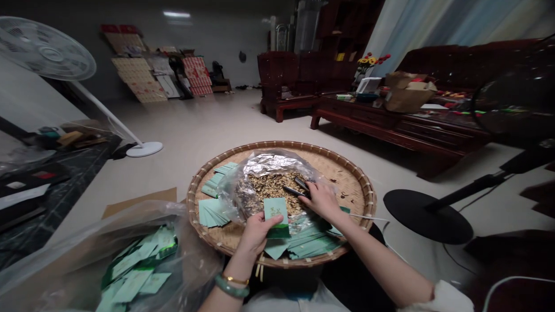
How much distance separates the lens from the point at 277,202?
0.356 m

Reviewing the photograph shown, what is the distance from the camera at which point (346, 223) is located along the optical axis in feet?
1.088

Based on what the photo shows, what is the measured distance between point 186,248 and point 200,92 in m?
5.239

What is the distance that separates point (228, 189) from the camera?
41.4cm

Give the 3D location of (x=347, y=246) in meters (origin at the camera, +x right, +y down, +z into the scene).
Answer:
(0.163, 0.282, 0.345)

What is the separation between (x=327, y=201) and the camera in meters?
0.372

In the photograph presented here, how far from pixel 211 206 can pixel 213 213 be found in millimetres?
44

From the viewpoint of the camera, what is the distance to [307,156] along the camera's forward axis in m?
0.771

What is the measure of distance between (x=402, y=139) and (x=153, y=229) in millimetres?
1862

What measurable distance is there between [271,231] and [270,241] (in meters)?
0.059

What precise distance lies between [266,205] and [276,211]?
0.095 feet

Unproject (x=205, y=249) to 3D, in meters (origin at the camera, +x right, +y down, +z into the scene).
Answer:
(-0.217, 0.372, 0.404)

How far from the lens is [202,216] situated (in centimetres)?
45.9

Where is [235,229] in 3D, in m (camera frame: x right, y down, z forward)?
(-0.137, 0.313, 0.440)

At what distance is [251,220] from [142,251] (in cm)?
53.6

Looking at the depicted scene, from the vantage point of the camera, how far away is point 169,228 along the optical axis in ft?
1.908

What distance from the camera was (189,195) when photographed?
47.9 centimetres

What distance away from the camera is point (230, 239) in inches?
15.99
